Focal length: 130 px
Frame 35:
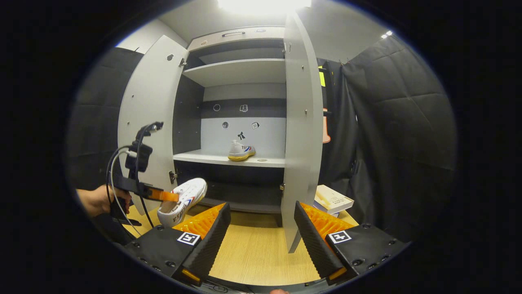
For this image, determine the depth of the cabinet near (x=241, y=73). 51.7 centimetres.
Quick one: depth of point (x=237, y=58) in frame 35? 53.7 centimetres.
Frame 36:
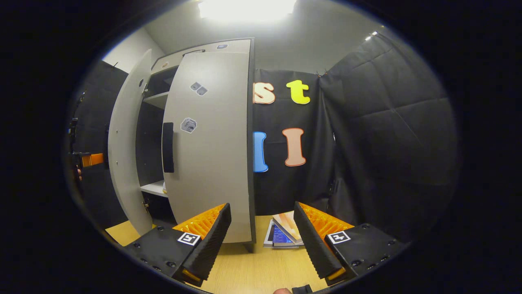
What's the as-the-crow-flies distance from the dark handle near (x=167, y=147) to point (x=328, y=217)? 35.8 centimetres.
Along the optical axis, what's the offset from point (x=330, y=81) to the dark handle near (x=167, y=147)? -55.1 centimetres.
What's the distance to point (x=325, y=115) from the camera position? 91.0 centimetres.
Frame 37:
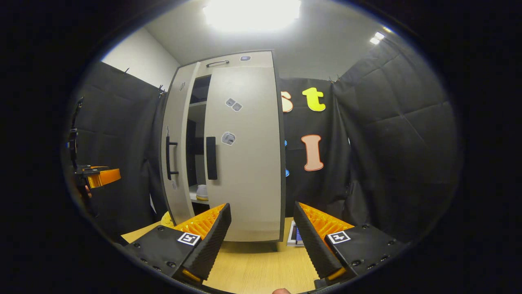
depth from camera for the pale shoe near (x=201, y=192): 42.6 centimetres.
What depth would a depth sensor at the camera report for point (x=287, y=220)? 78.0 centimetres.
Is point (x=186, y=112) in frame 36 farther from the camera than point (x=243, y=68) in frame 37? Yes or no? No.
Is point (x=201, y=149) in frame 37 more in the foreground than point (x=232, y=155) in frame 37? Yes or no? No.
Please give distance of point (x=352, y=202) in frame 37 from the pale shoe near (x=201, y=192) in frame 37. 104.1 centimetres.
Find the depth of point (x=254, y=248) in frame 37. 45.5 centimetres.
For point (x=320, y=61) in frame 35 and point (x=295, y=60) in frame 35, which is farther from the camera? Point (x=320, y=61) in frame 35.
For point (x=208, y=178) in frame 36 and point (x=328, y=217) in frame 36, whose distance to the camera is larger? Point (x=208, y=178) in frame 36.
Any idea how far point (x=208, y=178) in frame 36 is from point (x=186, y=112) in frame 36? 21.7 centimetres.
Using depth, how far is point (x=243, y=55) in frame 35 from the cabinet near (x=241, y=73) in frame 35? 15.6 centimetres.
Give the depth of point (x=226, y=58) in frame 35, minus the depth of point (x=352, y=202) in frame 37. -24.7 centimetres.
